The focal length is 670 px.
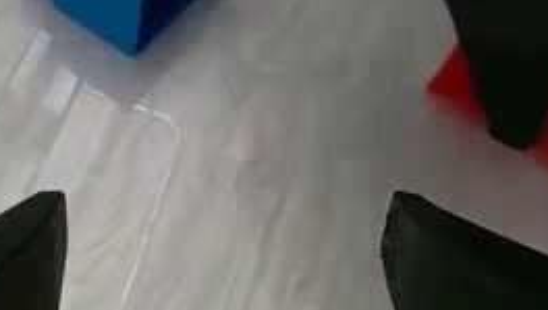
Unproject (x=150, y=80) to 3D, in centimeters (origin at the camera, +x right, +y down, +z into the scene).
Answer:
(-4.0, -2.4, 21.4)

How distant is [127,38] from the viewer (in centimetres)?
21.1

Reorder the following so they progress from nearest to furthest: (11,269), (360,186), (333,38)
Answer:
(11,269) < (360,186) < (333,38)

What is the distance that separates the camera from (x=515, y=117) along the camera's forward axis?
0.680 ft

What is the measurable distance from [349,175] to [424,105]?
0.042 m

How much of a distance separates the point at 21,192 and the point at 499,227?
0.464 feet

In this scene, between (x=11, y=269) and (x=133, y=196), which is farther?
(x=133, y=196)

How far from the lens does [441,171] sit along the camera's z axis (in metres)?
0.224

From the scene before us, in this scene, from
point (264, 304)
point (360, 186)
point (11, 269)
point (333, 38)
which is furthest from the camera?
point (333, 38)

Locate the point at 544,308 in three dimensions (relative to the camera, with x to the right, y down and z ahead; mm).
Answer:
(26, 15, 74)

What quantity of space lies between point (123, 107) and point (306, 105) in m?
0.060

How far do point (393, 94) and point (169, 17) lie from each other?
0.080 meters

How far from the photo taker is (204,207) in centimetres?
19.6

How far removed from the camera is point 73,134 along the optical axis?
197mm

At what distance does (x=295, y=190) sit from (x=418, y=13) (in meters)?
0.095

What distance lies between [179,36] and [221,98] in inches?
1.13

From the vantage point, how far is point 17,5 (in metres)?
0.217

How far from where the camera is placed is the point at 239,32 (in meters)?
0.235

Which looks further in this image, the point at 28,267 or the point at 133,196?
the point at 133,196

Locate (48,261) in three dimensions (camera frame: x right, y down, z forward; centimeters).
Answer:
(-3.2, 1.5, 9.3)

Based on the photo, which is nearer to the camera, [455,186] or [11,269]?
[11,269]

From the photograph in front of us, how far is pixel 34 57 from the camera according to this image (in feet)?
0.682

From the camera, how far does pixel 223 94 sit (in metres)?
0.219
